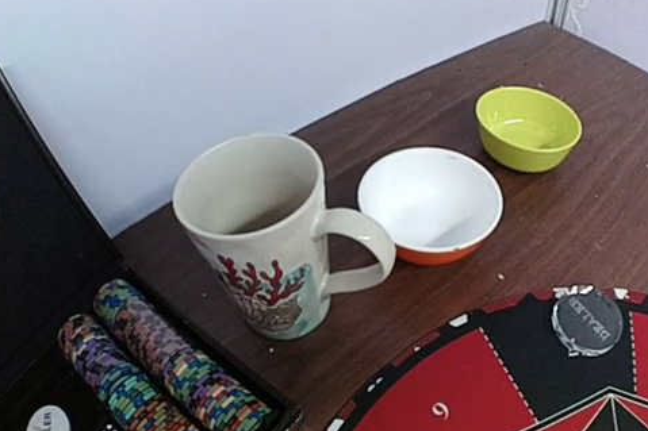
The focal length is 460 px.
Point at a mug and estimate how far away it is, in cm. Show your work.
Position in the image: (249, 200)
Edges: (222, 144), (329, 296)
Apparent span = sqrt((329 - 222)^2 + (296 - 144)^2) = 186 px
True span ≈ 12.9 cm
Depth = focal length * true span / apparent span = 460 * 12.9 / 186 = 31.9 cm
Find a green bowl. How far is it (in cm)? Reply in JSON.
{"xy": [529, 129], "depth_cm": 48.0}
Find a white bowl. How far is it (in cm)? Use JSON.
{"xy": [436, 199], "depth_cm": 40.4}
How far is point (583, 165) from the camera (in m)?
0.46
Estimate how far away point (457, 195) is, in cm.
39.5
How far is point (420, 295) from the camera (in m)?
0.37
